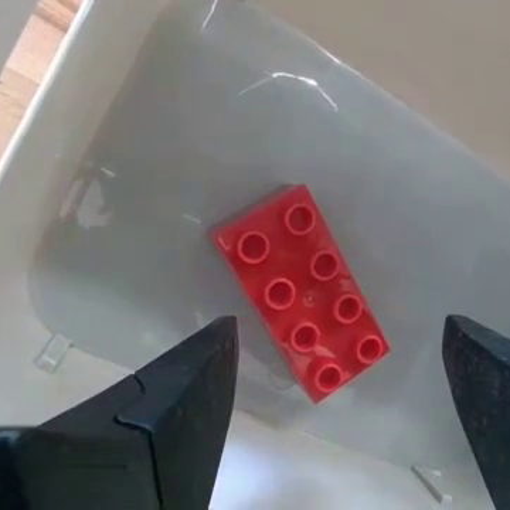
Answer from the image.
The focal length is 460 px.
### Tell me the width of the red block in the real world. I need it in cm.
~3.1 cm

